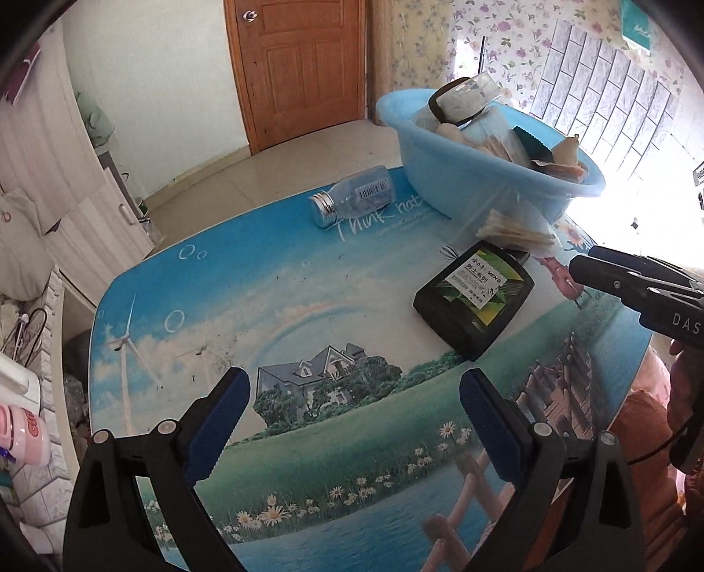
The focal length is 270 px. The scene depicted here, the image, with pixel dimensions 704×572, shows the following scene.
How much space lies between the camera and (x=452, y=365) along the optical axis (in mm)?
166

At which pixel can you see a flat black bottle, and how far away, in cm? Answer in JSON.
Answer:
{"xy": [473, 299], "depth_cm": 16.8}

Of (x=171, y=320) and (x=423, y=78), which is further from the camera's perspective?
(x=423, y=78)

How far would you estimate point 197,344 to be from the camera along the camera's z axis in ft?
0.583

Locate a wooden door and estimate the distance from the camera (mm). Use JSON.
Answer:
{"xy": [299, 66], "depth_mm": 1129}

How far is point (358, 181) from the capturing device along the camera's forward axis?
231mm

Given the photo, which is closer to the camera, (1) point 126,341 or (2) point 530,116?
(1) point 126,341

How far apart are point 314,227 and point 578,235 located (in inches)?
12.64

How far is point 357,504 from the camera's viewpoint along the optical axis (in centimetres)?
11.8

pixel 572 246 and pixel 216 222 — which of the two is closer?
pixel 572 246

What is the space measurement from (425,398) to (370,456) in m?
0.049

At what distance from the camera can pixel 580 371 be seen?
154 mm

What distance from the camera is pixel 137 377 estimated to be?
0.159 m

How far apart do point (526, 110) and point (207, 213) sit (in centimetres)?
163.9

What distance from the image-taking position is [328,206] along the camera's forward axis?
222mm

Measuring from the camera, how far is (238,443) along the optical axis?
0.138 metres

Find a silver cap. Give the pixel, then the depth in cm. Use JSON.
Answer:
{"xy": [323, 210], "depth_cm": 22.0}

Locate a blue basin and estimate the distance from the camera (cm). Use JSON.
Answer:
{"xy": [475, 176], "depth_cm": 17.0}

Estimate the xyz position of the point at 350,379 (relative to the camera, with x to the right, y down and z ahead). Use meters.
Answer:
(-0.002, 0.053, 0.164)

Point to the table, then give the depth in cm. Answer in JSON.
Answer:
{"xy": [308, 308], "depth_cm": 19.4}

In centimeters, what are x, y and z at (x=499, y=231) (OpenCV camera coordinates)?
(11.6, -5.1, 18.9)

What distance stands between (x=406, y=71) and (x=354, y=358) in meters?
1.827
